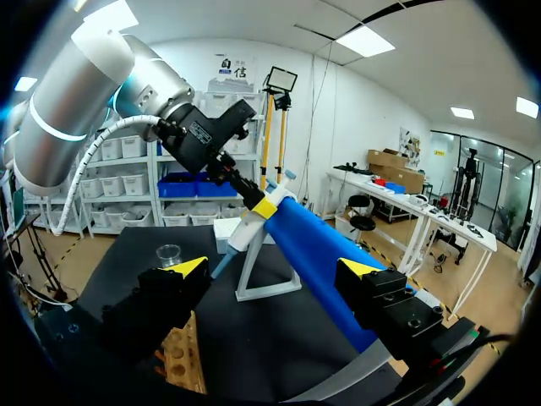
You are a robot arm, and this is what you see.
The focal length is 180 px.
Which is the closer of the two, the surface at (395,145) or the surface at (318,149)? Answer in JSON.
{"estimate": "surface at (318,149)"}

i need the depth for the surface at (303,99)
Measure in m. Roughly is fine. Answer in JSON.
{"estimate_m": 2.3}

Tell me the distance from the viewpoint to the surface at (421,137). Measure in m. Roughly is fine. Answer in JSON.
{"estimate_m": 3.4}

